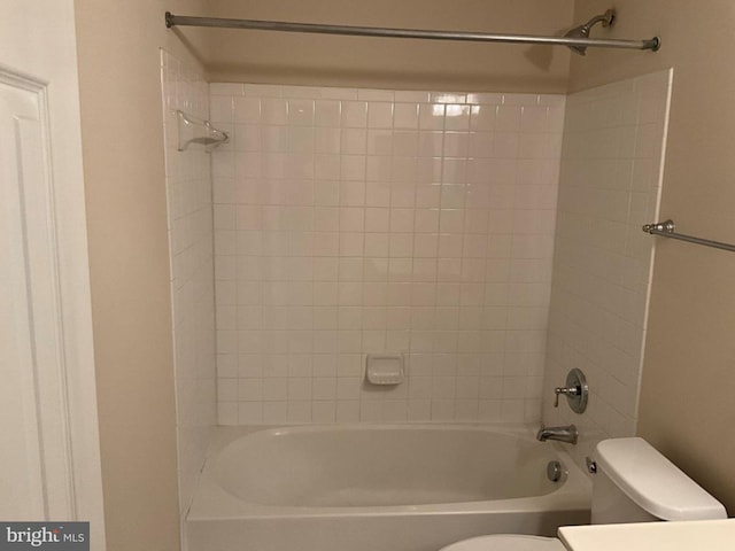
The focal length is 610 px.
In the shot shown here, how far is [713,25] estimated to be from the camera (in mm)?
1576

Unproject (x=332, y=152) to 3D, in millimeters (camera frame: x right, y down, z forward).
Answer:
(-144, -509, 2502)

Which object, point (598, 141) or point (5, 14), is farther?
point (598, 141)

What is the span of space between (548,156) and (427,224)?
0.59m

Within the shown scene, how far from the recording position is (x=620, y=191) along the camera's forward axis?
204cm

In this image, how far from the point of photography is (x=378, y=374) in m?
2.62

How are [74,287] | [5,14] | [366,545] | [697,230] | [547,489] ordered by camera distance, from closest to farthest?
[5,14] < [74,287] < [697,230] < [366,545] < [547,489]

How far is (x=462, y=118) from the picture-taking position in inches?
99.4

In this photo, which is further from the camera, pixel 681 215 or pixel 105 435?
pixel 681 215

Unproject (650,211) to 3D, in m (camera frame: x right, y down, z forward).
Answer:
(0.87, -0.20, 1.86)

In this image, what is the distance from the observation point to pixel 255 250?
2.55 m

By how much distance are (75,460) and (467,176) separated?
1.91 metres

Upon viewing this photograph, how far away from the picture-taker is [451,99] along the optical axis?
251 cm

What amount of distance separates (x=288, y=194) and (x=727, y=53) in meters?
1.60

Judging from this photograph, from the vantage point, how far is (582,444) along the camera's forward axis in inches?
90.7

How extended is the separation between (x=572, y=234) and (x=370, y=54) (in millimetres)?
1093

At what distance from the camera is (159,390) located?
167cm

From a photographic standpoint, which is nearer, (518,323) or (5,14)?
(5,14)

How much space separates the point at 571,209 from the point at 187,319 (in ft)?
5.07

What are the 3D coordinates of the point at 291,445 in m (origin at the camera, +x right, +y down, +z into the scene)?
(-0.33, 0.74, 2.65)

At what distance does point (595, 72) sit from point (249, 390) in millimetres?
1903

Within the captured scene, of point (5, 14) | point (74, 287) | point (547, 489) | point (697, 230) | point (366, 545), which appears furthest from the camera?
point (547, 489)

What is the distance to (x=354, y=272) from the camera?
102 inches
